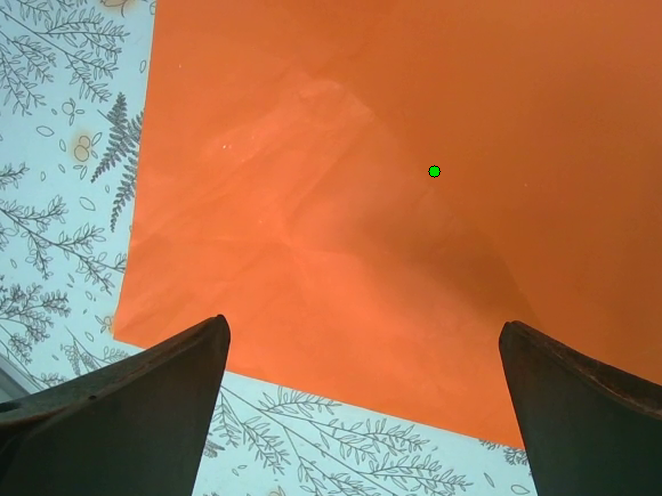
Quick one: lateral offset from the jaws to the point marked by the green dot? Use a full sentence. Compared with the fingertips, the point marked by the green dot sits off to the side by 1.3 inches to the right.
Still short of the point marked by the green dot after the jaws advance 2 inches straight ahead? Yes.
